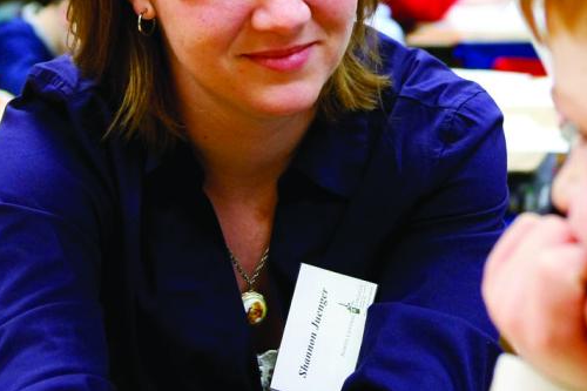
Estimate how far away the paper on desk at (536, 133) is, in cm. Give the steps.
Edges: (505, 135), (564, 135)
Real span ≈ 11.3 cm
Span in the image = 564 - 505 = 59 px
Focal length ≈ 1420 px
Depth = focal length · real span / span in the image = 1420 · 11.3 / 59 = 272.0 cm
